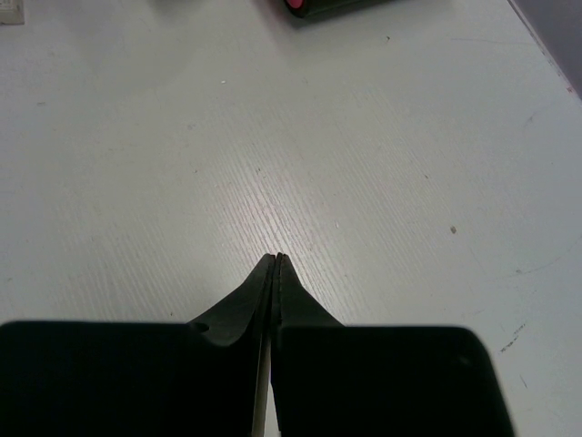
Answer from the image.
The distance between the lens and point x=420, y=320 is 304 mm.
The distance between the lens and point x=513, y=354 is 311 mm.
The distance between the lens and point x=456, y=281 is 318 mm.
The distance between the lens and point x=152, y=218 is 288 mm.
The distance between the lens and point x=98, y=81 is 307 mm.
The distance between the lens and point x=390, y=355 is 32 mm.
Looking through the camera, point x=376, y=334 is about 34 mm away.
